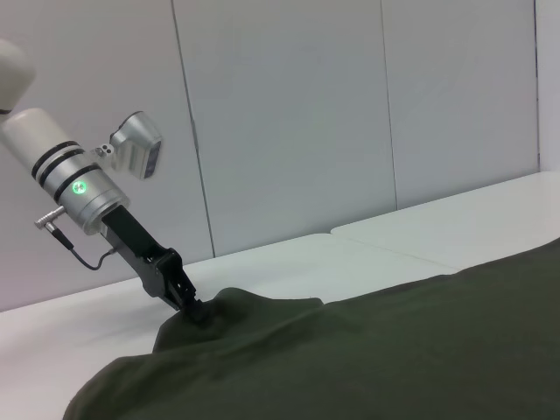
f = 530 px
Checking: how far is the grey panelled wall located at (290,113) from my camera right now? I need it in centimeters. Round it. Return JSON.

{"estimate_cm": 91}

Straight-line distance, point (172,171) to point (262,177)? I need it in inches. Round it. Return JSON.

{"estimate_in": 6}

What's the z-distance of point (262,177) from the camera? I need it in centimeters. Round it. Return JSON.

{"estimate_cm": 91}

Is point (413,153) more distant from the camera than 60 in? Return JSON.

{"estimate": false}

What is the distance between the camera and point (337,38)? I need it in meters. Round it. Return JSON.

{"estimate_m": 0.93}

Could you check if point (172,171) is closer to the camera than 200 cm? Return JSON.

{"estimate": true}

